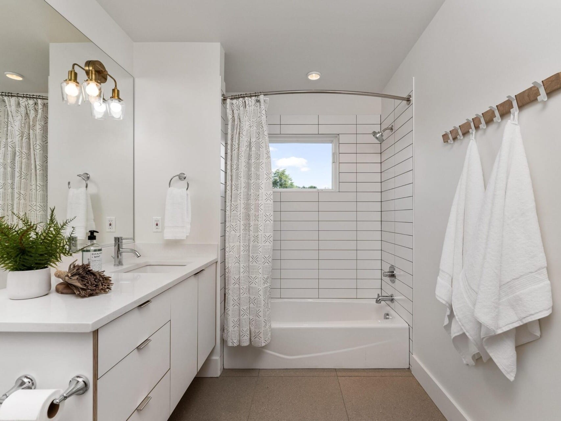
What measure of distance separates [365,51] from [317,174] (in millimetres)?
1251

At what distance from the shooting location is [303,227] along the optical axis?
9.98ft

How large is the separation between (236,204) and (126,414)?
1.43 metres

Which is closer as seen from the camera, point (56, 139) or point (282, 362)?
point (56, 139)

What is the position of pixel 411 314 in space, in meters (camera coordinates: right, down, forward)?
(0.99, 0.79, 2.22)

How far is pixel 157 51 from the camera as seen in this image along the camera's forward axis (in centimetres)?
220

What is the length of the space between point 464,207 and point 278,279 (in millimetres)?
2017

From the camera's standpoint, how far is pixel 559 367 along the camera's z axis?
1.01 meters

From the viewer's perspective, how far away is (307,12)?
183 centimetres

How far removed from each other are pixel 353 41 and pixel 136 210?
203cm

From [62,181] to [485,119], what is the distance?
2133 mm

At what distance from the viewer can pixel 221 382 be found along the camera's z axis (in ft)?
6.72

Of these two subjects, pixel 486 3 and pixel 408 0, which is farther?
pixel 408 0

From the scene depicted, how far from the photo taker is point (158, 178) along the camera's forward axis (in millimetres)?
2174

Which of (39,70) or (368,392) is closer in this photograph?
(39,70)

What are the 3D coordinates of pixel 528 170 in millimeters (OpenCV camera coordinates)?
(929, -151, 1094)

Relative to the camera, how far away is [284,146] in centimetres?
318

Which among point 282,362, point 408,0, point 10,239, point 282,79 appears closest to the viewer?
point 10,239

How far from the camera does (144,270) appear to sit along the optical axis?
197cm

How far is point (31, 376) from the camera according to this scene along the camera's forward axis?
0.83 metres

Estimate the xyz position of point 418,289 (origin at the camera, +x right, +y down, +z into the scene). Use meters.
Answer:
(0.99, 0.57, 2.09)

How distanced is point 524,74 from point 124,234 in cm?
236

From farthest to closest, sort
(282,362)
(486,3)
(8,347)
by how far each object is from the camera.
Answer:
(282,362) → (486,3) → (8,347)
